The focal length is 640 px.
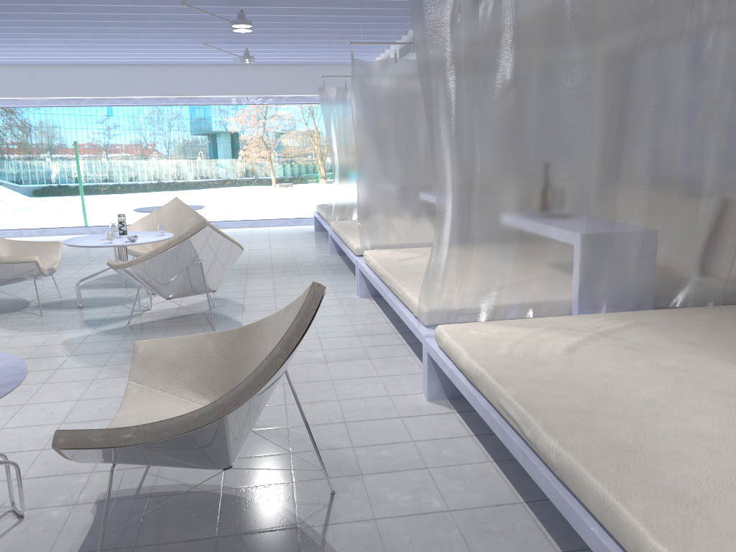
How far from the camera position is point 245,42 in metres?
7.73

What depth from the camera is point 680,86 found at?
9.77 feet

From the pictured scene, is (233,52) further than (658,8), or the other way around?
(233,52)

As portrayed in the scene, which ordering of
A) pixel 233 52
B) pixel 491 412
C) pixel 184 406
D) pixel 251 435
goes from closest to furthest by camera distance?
1. pixel 491 412
2. pixel 184 406
3. pixel 251 435
4. pixel 233 52

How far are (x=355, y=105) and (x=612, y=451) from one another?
3.78 m

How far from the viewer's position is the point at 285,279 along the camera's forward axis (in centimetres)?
594

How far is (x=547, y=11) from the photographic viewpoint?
2844 mm

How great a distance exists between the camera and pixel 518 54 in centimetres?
279

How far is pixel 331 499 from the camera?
7.18ft

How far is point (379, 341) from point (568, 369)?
1856 mm

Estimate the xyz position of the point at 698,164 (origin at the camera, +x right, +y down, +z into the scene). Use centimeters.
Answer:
(161, -54, 311)

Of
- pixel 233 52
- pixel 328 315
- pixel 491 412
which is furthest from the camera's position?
pixel 233 52

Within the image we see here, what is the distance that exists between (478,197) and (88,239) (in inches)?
133

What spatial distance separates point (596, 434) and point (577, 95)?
173 centimetres

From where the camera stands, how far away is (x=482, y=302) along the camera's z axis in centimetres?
302

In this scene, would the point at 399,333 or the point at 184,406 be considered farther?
the point at 399,333

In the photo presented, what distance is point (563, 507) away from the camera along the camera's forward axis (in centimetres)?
163

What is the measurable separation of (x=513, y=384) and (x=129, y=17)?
5.73 meters

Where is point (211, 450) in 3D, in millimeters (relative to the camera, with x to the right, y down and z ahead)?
(-449, 501, 1831)

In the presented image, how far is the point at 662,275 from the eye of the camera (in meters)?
3.16

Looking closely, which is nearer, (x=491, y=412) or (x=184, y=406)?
(x=491, y=412)

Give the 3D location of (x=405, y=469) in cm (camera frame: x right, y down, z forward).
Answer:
(14, 72, 238)

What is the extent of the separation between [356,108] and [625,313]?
275 centimetres
